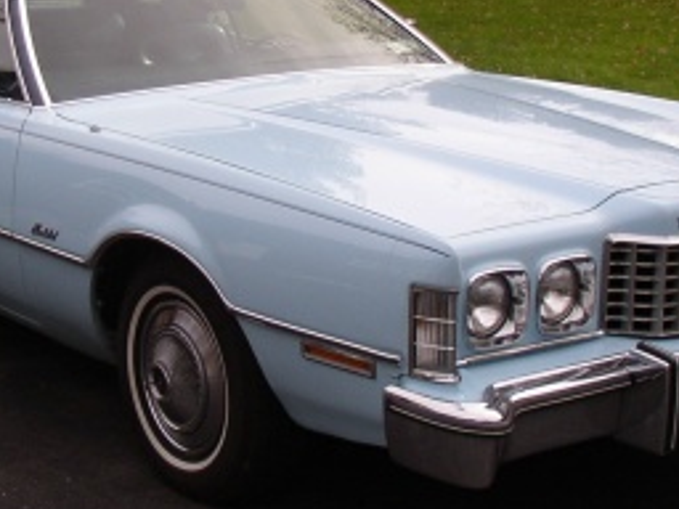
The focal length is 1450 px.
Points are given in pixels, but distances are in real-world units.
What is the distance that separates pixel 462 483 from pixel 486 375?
0.26 metres

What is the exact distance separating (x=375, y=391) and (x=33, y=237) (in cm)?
138

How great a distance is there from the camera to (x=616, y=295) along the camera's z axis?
11.6 feet

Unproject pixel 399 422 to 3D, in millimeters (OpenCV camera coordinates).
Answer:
(130, 371, 3264)

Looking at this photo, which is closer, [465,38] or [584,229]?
[584,229]

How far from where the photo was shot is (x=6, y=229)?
4.34 m

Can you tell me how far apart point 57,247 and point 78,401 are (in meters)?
0.75

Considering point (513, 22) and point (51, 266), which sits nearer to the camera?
point (51, 266)

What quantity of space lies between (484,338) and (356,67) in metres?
1.89

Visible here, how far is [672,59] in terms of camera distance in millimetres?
12710

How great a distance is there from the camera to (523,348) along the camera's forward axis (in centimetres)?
340

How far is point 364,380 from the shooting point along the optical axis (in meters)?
3.34

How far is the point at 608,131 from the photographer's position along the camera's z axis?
425cm

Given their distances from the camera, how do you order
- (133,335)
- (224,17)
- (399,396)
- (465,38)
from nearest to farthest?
(399,396) → (133,335) → (224,17) → (465,38)

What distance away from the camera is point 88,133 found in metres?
4.13

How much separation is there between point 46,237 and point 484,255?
4.87ft

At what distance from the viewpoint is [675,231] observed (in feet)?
11.6

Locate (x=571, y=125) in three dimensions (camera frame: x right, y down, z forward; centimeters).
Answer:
(68, -38, 430)

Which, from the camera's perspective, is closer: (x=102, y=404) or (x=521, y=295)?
(x=521, y=295)

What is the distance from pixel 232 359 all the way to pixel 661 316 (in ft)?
3.45

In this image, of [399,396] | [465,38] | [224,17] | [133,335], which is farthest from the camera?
[465,38]

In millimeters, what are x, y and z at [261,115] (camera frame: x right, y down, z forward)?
(-230, -409, 4246)

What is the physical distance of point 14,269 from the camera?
4.37 meters
